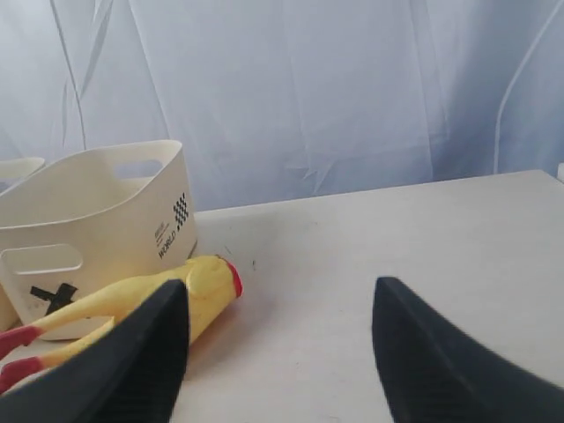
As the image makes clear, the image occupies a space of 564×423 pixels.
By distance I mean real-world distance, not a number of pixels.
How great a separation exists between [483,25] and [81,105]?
70.5 centimetres

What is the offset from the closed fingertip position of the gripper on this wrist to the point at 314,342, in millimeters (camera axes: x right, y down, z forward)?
(32, 110, 292)

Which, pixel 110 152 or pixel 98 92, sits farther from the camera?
pixel 98 92

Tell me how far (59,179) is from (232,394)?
1.244ft

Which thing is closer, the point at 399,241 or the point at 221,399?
the point at 221,399

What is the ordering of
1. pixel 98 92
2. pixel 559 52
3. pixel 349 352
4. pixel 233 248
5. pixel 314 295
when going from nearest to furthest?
pixel 349 352 < pixel 314 295 < pixel 233 248 < pixel 559 52 < pixel 98 92

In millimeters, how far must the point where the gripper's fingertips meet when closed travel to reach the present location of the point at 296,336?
322

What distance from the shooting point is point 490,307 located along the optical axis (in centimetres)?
42.1

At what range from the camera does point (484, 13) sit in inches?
27.27

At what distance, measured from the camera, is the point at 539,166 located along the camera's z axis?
0.801 m

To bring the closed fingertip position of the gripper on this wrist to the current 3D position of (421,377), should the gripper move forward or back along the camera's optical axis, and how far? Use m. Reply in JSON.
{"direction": "back", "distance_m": 0.035}

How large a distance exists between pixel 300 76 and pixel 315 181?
0.201 m

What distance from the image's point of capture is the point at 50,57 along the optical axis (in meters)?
0.767

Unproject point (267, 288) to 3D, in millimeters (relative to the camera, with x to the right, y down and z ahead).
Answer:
(-15, 110, 501)

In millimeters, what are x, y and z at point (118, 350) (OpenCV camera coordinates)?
(-30, 29, 81)

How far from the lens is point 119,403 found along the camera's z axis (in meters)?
0.072

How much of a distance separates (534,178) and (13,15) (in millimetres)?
881

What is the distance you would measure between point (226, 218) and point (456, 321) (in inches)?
14.89

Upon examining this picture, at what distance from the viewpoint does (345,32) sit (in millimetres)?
712

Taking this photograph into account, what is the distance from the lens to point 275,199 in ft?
2.804

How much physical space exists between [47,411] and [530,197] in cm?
66.5

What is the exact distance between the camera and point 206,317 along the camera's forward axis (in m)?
0.413

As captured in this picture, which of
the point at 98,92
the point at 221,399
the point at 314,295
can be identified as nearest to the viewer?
the point at 221,399

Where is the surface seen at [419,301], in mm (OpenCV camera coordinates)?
(32, 25, 101)

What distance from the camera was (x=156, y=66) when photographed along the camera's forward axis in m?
0.763

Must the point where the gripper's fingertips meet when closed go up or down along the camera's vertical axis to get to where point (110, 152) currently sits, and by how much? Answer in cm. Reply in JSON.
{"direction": "up", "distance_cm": 8.9}

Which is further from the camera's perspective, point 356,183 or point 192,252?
point 356,183
